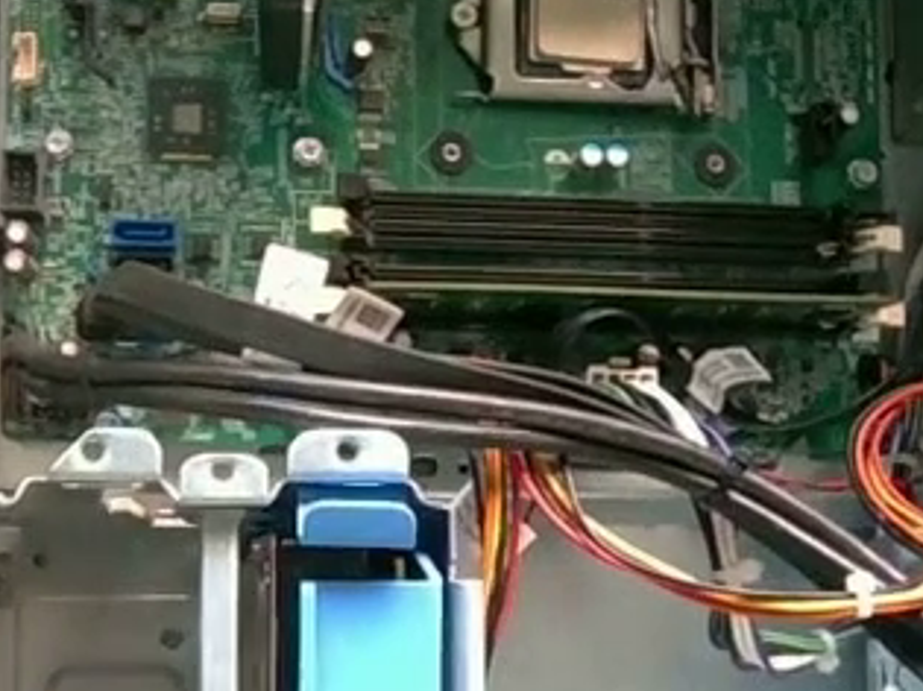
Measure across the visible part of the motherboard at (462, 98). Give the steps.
Actual span ~ 24.4 cm
Edge pixels: (4, 98), (877, 98)
Span in pixels = 877 - 4 = 873 px
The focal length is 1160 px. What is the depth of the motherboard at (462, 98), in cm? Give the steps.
Depth = focal length * actual span / span in pixels = 1160 * 24.4 / 873 = 32.4 cm
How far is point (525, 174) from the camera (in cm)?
31.7
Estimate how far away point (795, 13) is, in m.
0.33
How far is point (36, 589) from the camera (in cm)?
31.3
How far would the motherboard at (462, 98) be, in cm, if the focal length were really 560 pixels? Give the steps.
Depth = focal length * actual span / span in pixels = 560 * 24.4 / 873 = 15.7 cm
